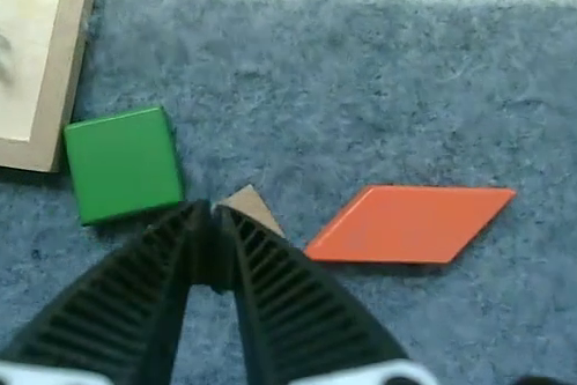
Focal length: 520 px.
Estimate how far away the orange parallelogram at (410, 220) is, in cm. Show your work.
Actual size ≈ 2.5 cm
Edges: (410, 185), (410, 263)
Apparent size = 263 - 185 = 78 px
Distance = focal length * actual size / apparent size = 520 * 2.5 / 78 = 16.7 cm
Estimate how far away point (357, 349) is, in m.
0.08
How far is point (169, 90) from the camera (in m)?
0.19
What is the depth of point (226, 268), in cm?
11.5
